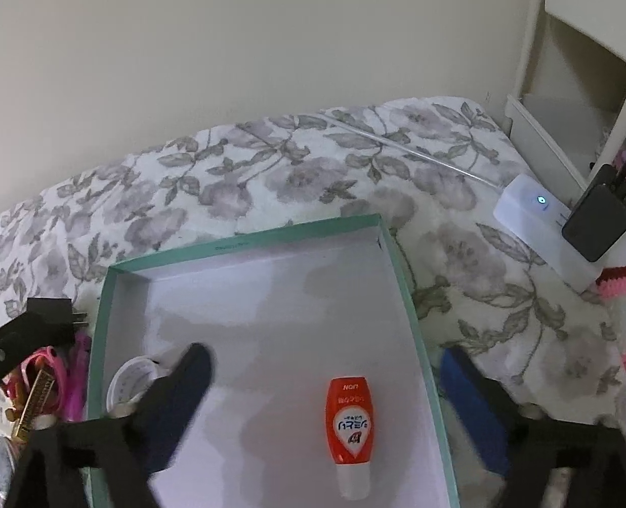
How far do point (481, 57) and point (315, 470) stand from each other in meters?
0.499

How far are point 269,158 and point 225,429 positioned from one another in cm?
26.1

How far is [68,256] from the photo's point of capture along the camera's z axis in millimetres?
279

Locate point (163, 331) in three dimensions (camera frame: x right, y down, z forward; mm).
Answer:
(-118, 61, 221)

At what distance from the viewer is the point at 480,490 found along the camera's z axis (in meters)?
0.134

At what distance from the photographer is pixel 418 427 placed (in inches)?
6.47

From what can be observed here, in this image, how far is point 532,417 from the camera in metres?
0.058

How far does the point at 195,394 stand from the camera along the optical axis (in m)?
0.089

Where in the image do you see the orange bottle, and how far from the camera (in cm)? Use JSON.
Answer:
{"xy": [349, 429], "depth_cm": 15.2}

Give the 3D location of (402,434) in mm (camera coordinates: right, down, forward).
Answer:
(55, 112, 164)

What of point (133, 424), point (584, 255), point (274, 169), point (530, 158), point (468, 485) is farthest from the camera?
point (530, 158)

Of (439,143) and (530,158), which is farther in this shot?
(530,158)

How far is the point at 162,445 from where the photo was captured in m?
0.066

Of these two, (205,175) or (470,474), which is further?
(205,175)

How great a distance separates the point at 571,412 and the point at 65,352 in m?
0.429

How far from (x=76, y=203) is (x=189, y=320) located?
289 mm

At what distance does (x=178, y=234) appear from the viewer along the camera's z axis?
0.905ft

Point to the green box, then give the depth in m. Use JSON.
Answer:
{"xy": [394, 269], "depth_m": 0.205}

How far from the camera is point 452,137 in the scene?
31.5 centimetres
